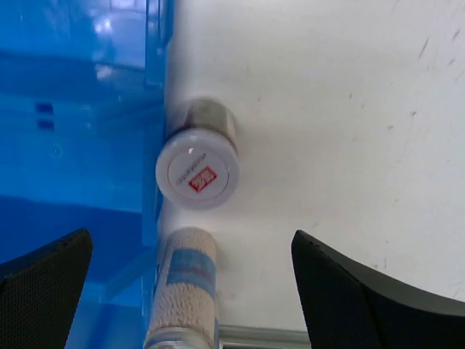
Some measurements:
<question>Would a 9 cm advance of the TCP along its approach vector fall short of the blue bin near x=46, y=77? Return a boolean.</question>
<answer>true</answer>
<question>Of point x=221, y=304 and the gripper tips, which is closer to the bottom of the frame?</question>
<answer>point x=221, y=304</answer>
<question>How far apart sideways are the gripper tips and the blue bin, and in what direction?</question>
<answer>left: 10.8 cm</answer>
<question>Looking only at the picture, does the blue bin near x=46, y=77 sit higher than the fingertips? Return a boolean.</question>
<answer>true</answer>
